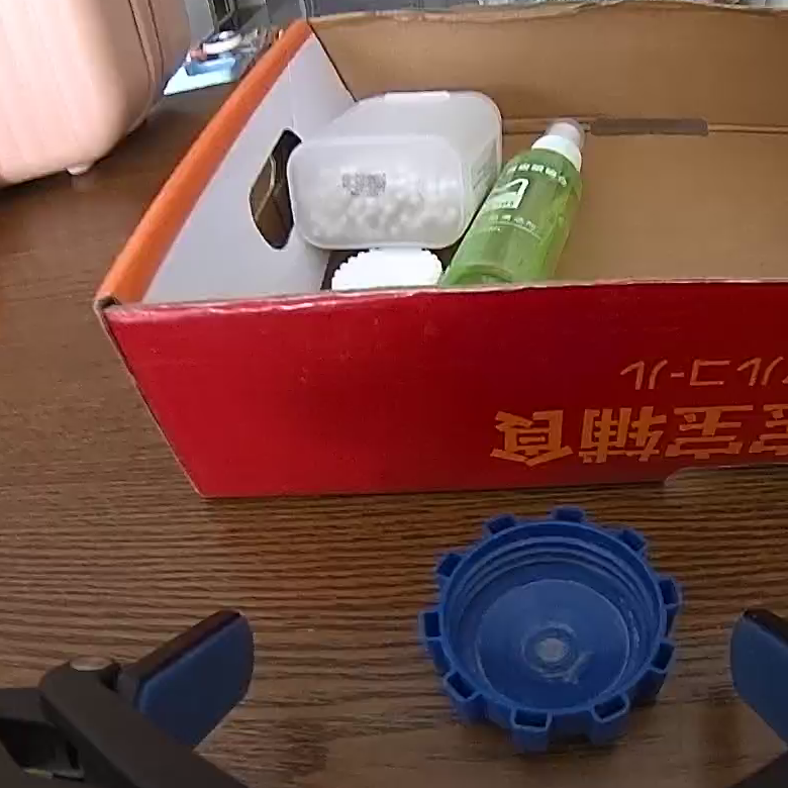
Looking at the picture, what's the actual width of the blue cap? Just about 2.0 in.
